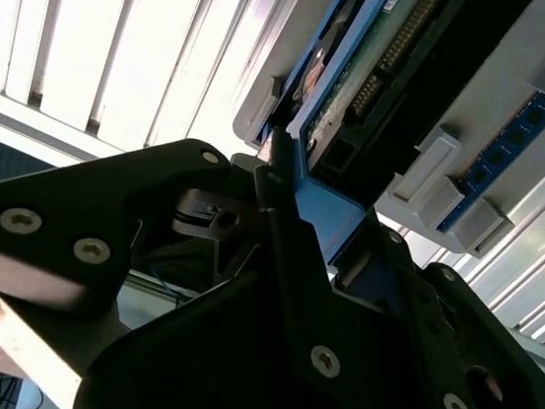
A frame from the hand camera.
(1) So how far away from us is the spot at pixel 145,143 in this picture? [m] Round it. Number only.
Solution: 0.28
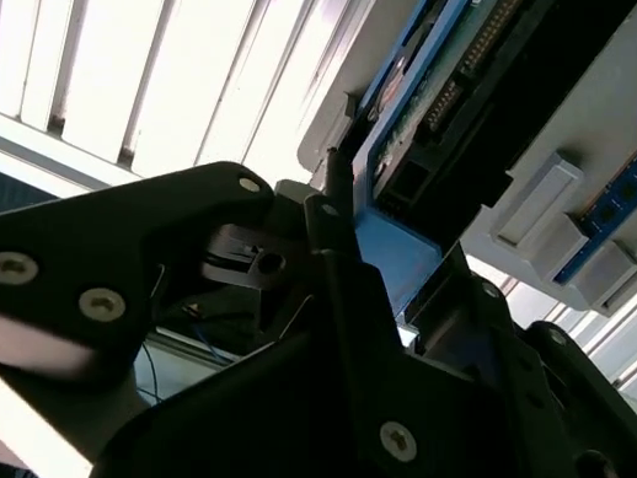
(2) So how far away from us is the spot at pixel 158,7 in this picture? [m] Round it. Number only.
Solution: 0.24
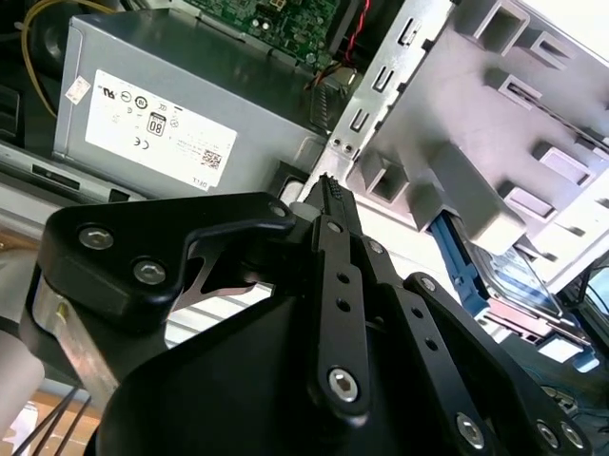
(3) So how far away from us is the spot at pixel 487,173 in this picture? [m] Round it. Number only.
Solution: 0.37
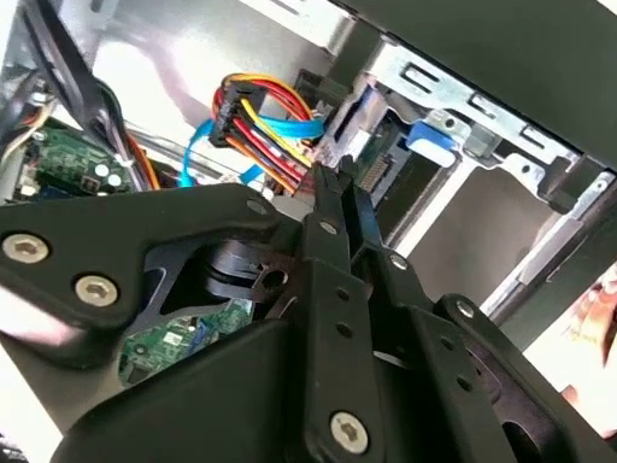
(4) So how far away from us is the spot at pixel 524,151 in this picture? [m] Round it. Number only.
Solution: 0.17
